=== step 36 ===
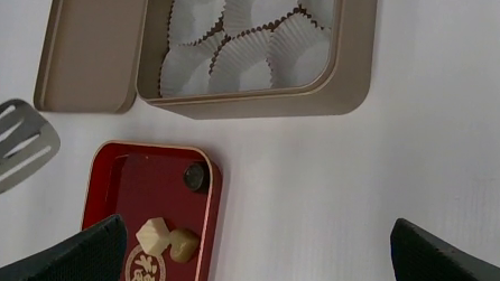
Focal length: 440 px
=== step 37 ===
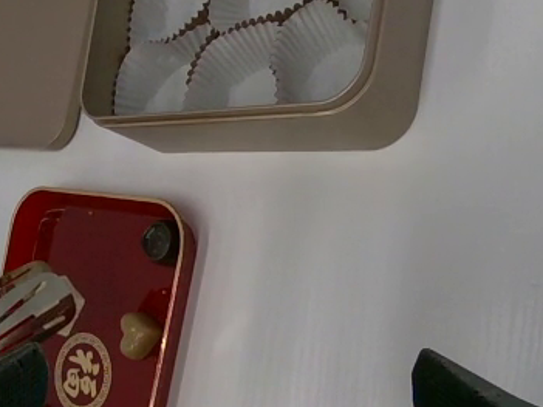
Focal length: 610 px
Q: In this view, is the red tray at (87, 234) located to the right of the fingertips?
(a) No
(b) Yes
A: (a)
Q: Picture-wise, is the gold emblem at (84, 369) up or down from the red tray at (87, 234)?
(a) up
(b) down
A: (b)
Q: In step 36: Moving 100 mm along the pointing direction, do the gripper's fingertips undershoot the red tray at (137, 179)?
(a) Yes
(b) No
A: (a)
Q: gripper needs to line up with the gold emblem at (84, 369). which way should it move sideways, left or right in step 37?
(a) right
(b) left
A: (b)
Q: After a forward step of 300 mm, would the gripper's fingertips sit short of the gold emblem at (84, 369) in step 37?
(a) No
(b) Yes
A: (a)
